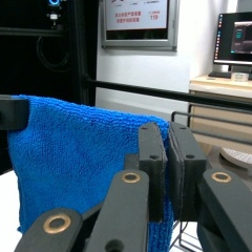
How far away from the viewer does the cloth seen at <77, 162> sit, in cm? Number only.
16.9
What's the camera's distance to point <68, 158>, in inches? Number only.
6.8
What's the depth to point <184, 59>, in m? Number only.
1.417
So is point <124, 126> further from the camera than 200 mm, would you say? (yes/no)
no
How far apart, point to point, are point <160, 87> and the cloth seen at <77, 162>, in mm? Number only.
1468
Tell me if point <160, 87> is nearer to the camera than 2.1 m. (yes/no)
yes
